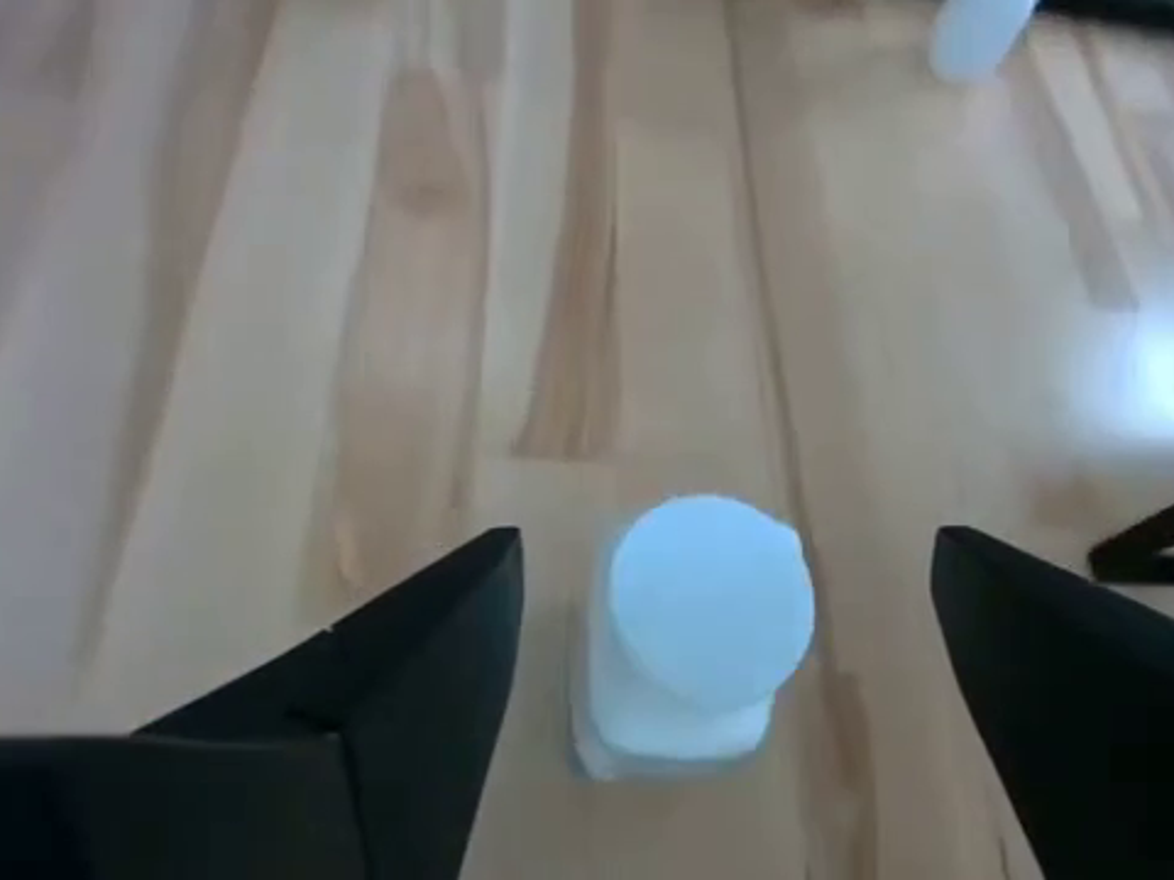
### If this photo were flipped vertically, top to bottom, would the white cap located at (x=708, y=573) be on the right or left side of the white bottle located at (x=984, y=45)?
Left

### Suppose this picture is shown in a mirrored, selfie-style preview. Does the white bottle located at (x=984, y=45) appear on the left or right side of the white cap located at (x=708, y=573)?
Left

